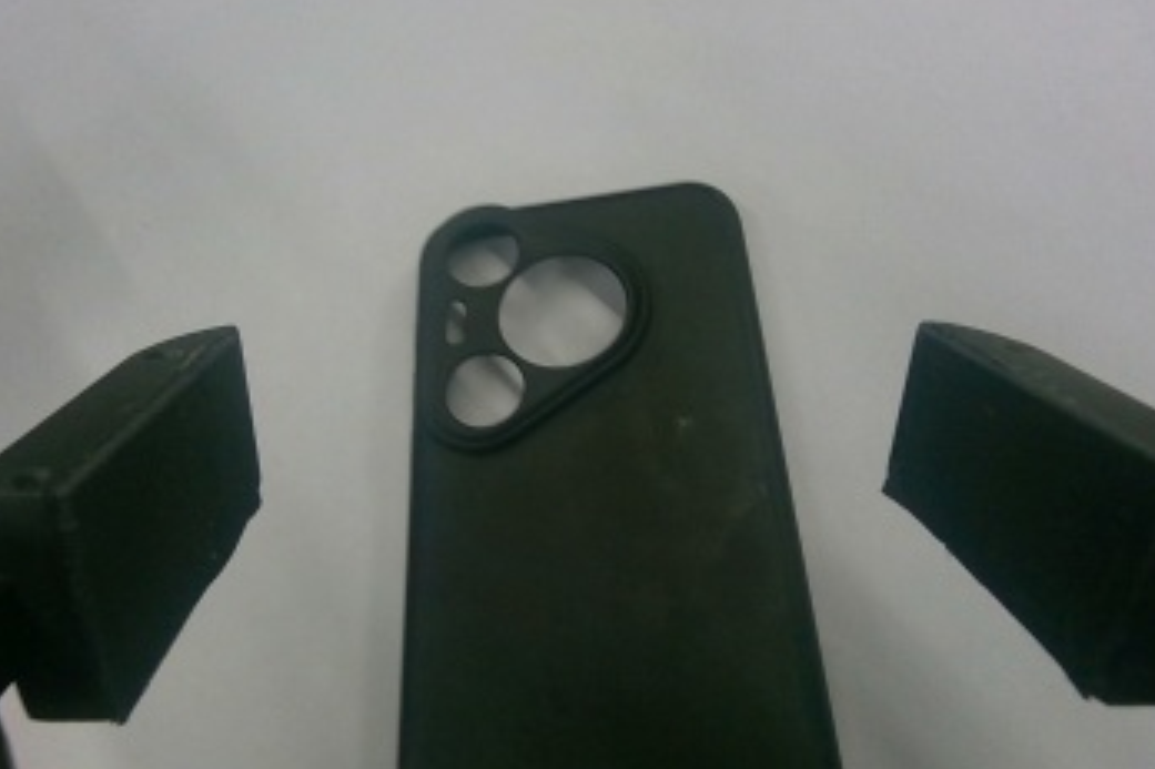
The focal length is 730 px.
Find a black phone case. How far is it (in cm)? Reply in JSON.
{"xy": [614, 650], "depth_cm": 13.1}
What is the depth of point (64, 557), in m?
0.060
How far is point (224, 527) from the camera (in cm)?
8.2
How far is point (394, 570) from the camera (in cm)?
15.6
